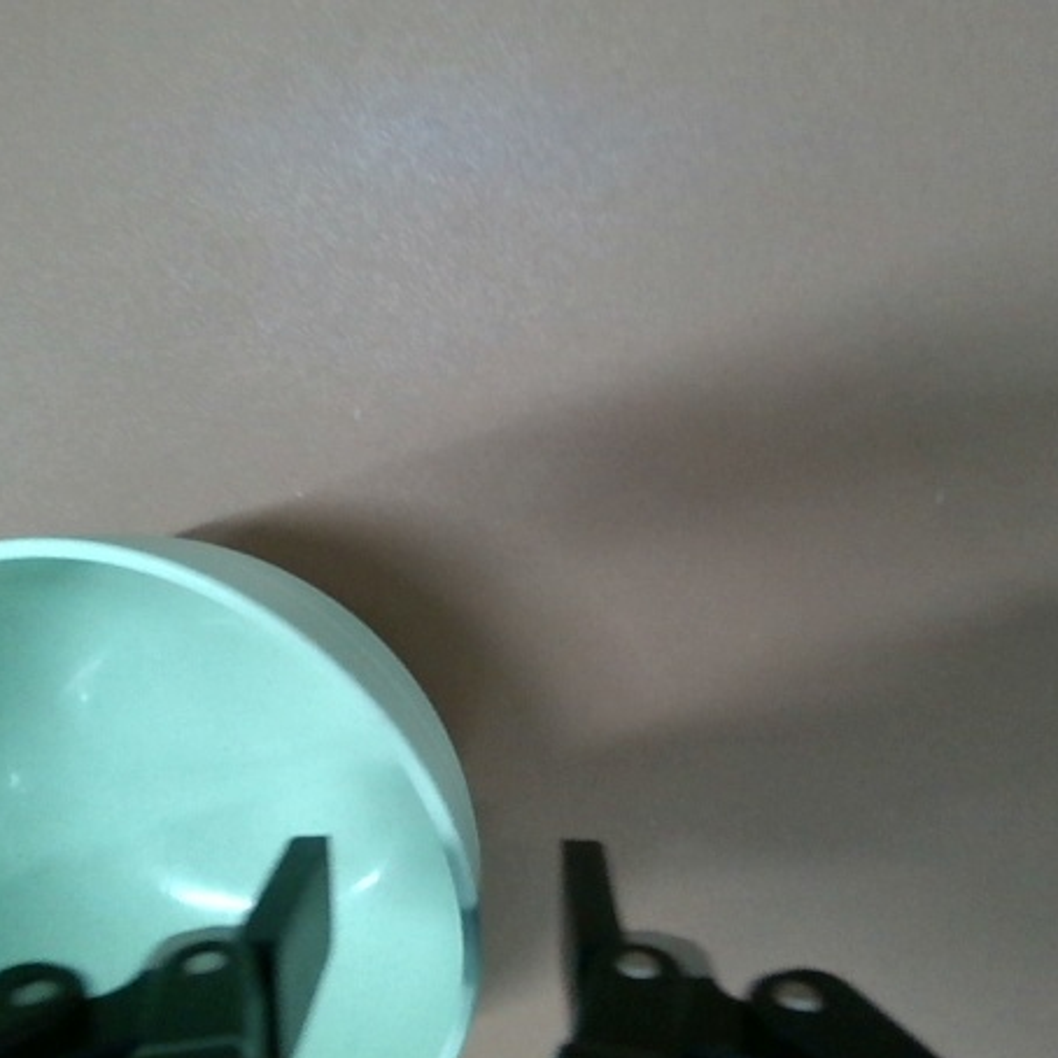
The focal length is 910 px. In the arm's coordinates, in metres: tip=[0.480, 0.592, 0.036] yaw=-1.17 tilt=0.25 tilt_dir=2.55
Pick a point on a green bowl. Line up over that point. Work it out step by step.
Green bowl: pixel (61, 746)
Spot straight below the gripper: (496, 783)
Offset right in the picture ≈ -0.101 m
Offset up in the picture ≈ 0.006 m
Picture right, in the arm's axes = (cos(yaw), sin(yaw)) = (cos(-1.17), sin(-1.17)) = (0.390, -0.921)
Picture up, in the arm's axes = (-sin(yaw), cos(yaw)) = (0.921, 0.390)
Move = offset right * picture right + offset up * picture up = -0.101 * (0.390, -0.921) + 0.006 * (0.921, 0.390) = (-0.034, 0.095) m
New position = tip + move = (0.480, 0.592) + (-0.034, 0.095) = (0.446, 0.687) m
Length of the move = sqrt((-0.034)^2 + 0.095^2) = 0.101 m
Lined up before moving (within 0.02 m)? 0.101 >= 0.02, so no
